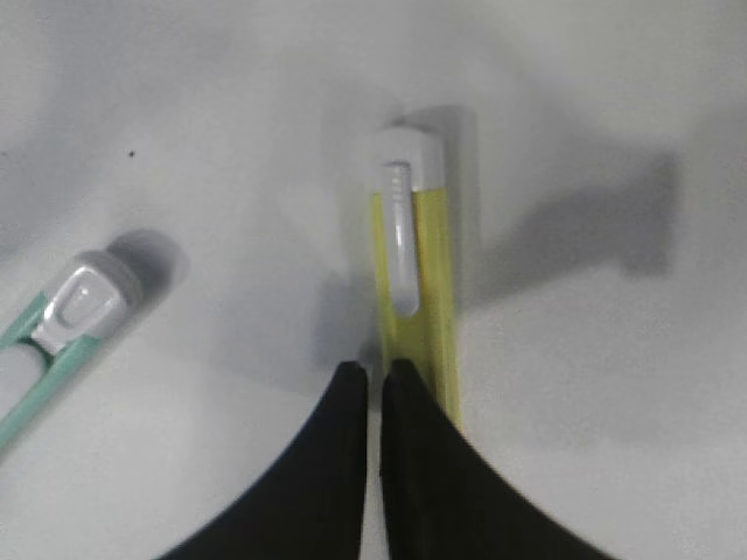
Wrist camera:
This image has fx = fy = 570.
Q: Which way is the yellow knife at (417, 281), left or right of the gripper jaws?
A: right
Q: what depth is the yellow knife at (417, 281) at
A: approx. 4.8 inches
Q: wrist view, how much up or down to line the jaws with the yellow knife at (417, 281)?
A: up: 0.7 inches
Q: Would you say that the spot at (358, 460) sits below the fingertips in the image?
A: yes
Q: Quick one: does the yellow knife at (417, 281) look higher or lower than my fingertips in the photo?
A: higher
